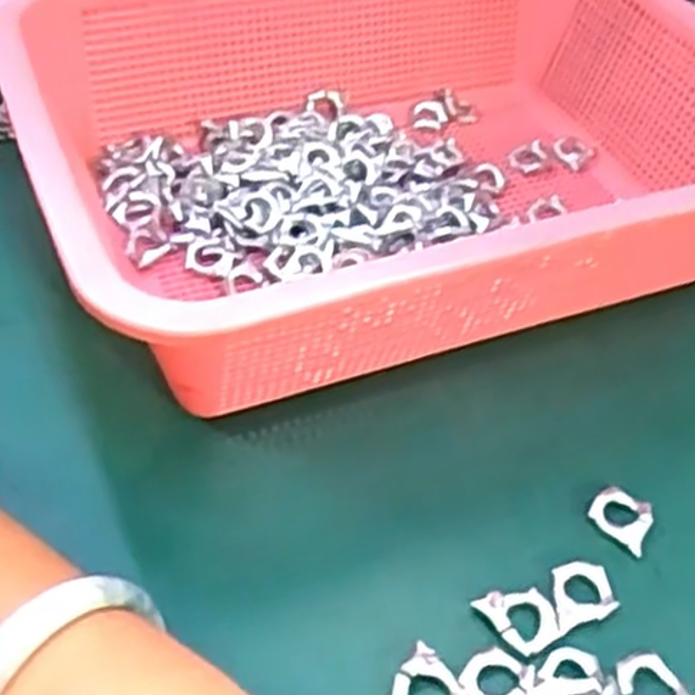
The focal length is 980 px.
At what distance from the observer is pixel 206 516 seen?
1.097 ft

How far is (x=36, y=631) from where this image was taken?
222 mm

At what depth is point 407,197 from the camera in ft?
1.45

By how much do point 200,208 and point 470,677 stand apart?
0.22 m

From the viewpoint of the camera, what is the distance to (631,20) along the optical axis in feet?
1.52

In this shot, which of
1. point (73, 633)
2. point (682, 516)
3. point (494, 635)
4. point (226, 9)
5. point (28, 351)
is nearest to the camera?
point (73, 633)

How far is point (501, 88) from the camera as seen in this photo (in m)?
0.53

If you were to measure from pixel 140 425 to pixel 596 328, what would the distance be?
0.614 feet

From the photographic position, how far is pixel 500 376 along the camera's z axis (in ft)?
1.26

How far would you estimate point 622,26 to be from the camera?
47.0cm

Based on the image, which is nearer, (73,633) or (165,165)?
(73,633)

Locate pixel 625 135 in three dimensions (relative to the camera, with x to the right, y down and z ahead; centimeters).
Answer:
(13.7, -10.4, 47.3)

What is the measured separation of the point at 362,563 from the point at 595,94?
28.6 cm

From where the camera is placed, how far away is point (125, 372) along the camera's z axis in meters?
0.37

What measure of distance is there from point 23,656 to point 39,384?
0.17 metres

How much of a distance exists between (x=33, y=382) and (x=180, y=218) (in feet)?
0.31

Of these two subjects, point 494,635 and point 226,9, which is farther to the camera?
point 226,9

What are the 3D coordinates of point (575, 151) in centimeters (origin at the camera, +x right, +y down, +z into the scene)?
(11.5, -9.9, 48.6)

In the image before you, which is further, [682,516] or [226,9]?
[226,9]

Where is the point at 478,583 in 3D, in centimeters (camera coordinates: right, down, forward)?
(4.2, 7.5, 31.6)

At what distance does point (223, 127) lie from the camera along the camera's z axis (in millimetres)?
455

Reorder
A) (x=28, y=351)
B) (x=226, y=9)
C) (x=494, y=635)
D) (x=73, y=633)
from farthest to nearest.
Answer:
1. (x=226, y=9)
2. (x=28, y=351)
3. (x=494, y=635)
4. (x=73, y=633)

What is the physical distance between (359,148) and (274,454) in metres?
0.17
